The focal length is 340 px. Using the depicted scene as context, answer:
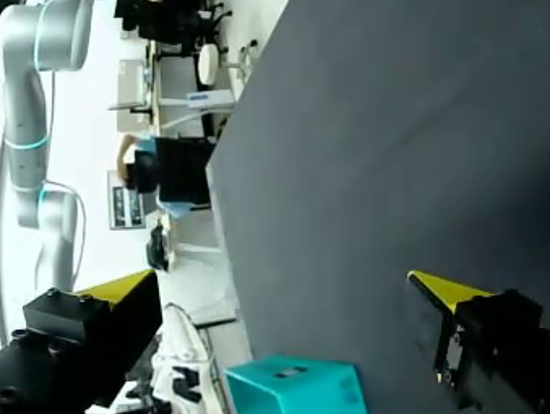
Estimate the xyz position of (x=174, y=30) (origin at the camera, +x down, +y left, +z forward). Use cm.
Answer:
(-171.5, 102.0, 296.7)

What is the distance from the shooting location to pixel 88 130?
318.2cm

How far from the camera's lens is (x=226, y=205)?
1065mm

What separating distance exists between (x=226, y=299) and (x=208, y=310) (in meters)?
0.21

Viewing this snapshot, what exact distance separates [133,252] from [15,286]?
1.29m

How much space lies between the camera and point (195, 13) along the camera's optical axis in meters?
3.05

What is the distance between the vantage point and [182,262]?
10.388 ft

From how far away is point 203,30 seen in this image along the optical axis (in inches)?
126.29

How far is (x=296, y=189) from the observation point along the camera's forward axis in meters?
0.64

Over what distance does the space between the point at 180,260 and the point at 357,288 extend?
2.87 m

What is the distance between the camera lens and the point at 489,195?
28.6 cm

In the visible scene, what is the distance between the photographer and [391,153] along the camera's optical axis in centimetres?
40.3

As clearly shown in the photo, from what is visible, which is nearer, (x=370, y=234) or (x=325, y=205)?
(x=370, y=234)

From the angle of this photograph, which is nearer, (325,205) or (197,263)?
(325,205)

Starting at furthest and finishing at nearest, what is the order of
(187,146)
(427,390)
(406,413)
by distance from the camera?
1. (187,146)
2. (406,413)
3. (427,390)

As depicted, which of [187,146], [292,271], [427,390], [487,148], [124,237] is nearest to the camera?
[487,148]

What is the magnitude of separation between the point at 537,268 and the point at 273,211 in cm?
56.1

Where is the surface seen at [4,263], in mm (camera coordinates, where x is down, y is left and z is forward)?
(676, 2564, 2504)

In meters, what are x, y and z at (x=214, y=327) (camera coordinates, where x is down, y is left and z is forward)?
(1.169, 0.570, 3.138)

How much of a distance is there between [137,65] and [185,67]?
0.63 meters

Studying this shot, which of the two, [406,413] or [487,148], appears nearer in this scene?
[487,148]

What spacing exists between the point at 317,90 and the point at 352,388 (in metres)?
0.50

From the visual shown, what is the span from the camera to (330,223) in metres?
0.55
